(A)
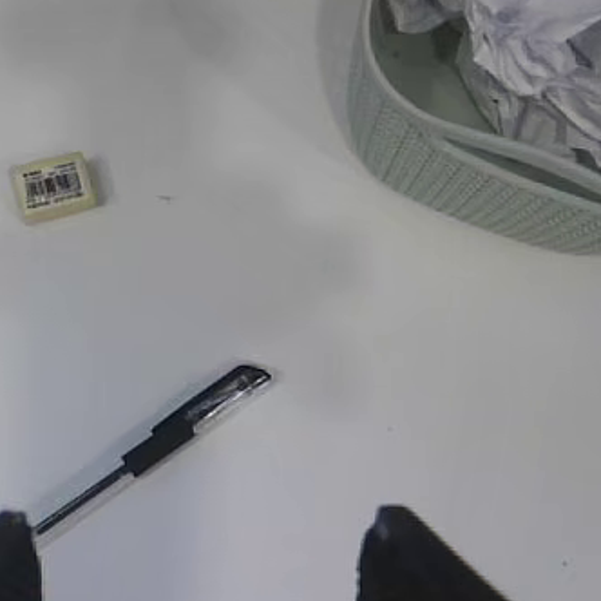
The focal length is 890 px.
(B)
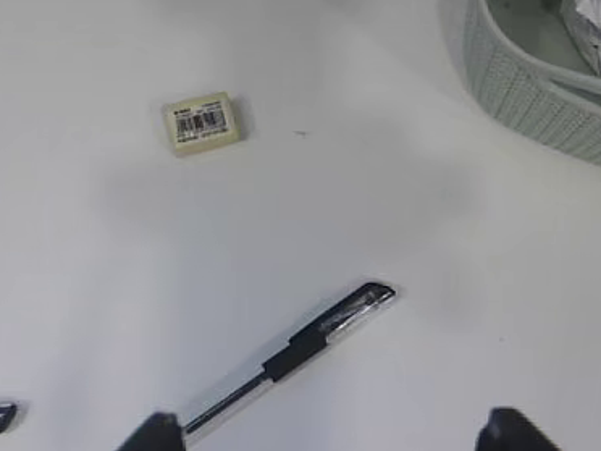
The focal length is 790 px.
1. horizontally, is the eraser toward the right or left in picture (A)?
Left.
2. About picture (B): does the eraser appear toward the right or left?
Left.
